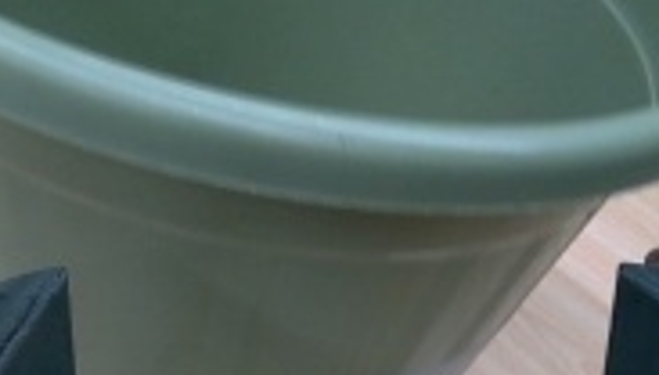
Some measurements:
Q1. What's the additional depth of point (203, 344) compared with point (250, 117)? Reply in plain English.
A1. Taking point (250, 117) as the reference, point (203, 344) is farther away by 0.040 meters.

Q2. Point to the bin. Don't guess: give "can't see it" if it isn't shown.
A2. (264, 146)

